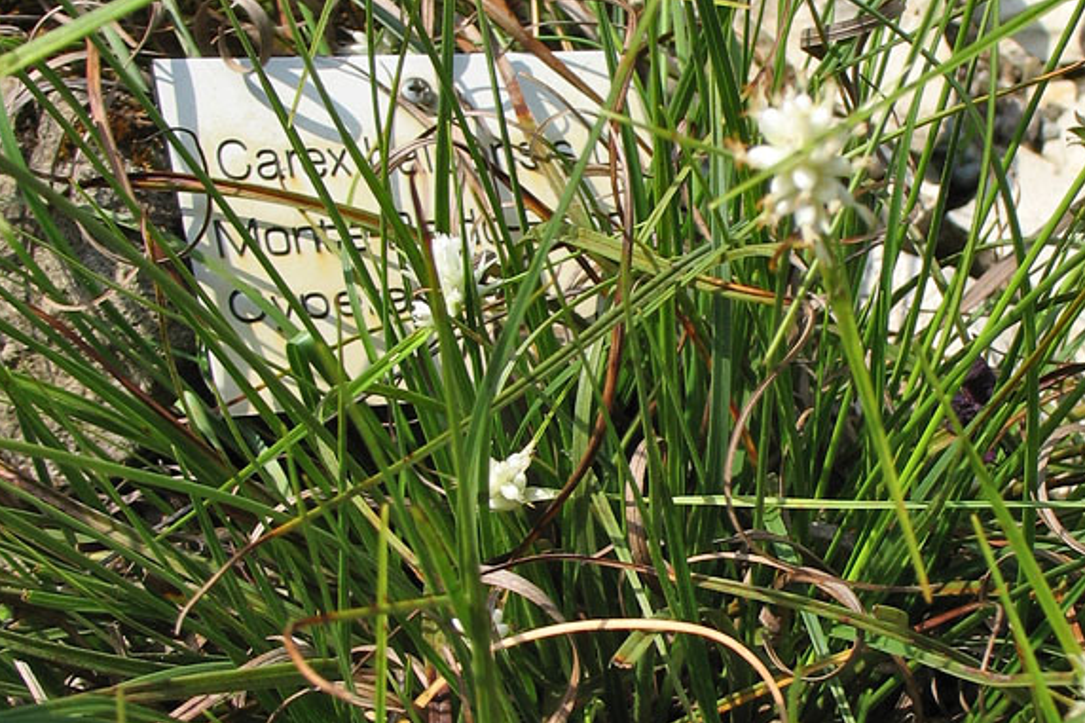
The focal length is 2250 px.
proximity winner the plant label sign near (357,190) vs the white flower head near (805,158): The white flower head
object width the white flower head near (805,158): 1.8 cm
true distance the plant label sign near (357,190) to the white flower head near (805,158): 23.4 cm
